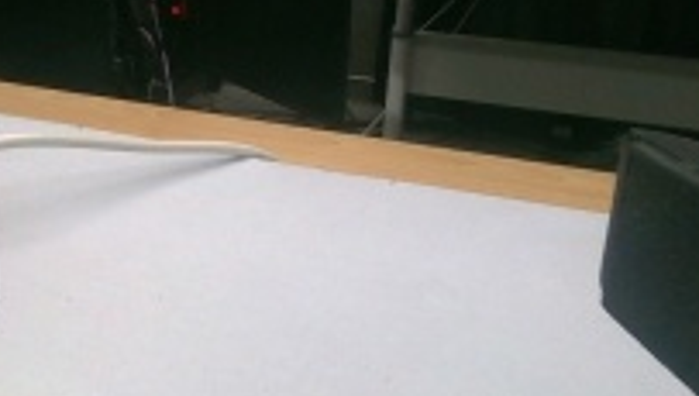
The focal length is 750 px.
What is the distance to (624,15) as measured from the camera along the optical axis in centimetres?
206.3

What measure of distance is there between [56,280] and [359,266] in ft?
0.450

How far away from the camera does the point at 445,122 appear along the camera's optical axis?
2254 millimetres

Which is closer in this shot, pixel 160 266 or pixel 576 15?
pixel 160 266

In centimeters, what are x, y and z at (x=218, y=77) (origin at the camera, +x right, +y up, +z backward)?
(-43.0, 39.5, -240.1)

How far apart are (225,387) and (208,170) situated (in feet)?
0.586

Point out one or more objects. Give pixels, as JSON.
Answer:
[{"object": "cable", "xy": [122, 142]}]

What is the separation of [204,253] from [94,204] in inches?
2.92

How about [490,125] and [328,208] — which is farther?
[490,125]

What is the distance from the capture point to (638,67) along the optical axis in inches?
67.68

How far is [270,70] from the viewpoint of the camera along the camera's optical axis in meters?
2.307

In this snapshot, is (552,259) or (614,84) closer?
(552,259)

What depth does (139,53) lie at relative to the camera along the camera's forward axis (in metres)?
2.000

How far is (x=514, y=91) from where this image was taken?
177.9cm

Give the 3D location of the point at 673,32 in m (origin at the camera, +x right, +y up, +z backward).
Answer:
(0.827, 0.438, -2.088)

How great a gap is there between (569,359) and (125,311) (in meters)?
0.176

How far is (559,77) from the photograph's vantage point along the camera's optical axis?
5.713ft

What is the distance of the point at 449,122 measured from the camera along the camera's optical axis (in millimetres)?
2259
